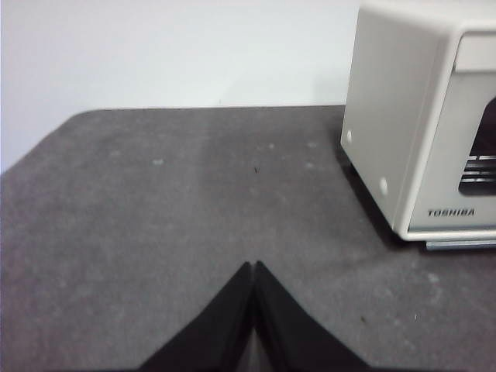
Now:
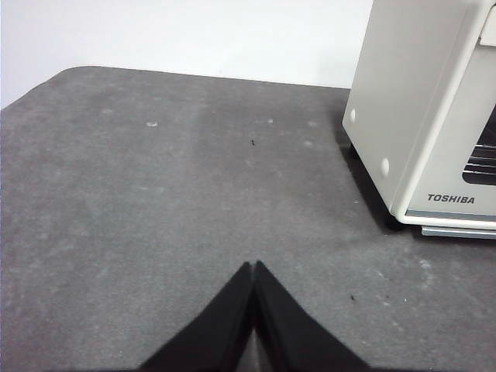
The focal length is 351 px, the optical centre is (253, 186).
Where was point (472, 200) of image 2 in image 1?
[472, 212]
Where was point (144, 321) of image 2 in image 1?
hidden
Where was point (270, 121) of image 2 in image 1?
[272, 146]
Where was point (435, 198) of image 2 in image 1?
[435, 214]
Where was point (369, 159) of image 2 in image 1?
[368, 178]
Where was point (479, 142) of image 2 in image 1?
[472, 154]
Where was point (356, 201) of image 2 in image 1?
[361, 219]
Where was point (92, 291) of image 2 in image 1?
[111, 334]
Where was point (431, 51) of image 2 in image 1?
[412, 75]
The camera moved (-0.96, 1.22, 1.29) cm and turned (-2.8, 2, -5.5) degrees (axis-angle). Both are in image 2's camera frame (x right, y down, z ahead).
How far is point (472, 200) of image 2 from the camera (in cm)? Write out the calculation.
Match in image 1: (472, 212)
Lens distortion: small
Corrected for the turn = (472, 212) rotated by (2.8, -2, 5.5) degrees = (452, 214)
Shift in x = 452 - 472 = -20 px
Pixels from centre = 452 - 253 = 199 px
Depth = (focal length * move right - pixels from centre * move ahead) / shift = (351 * (-0.96) - 199 * 1.29) / (-20) = (-336.96 - 256.71) / (-20) = -593.67 / (-20) = 29.7 cm
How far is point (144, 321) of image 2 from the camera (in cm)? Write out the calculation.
Match in image 1: hidden, so can't triangulate
Depth ≈ 23.7 cm
